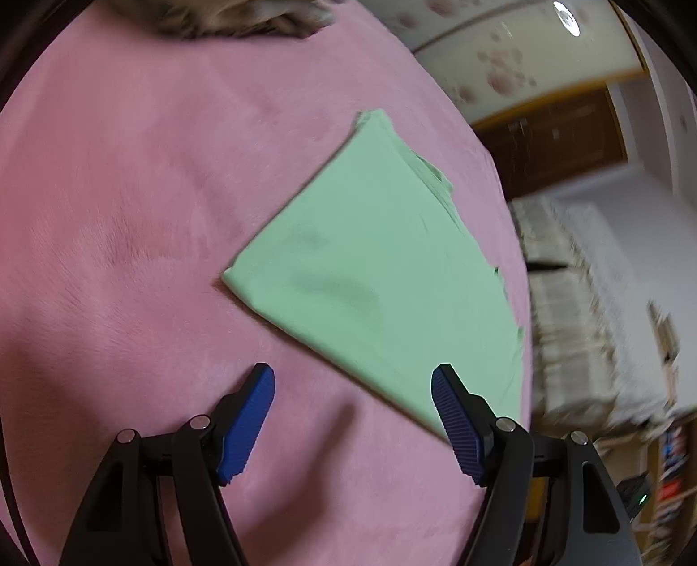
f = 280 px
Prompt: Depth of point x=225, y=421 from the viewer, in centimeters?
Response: 6.9cm

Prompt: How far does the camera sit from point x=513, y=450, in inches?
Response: 2.2in

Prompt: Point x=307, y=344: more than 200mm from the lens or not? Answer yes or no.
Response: no

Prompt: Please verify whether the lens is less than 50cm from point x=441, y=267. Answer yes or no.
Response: yes

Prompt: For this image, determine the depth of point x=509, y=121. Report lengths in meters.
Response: 1.890m

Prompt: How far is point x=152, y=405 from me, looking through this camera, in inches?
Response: 2.7in

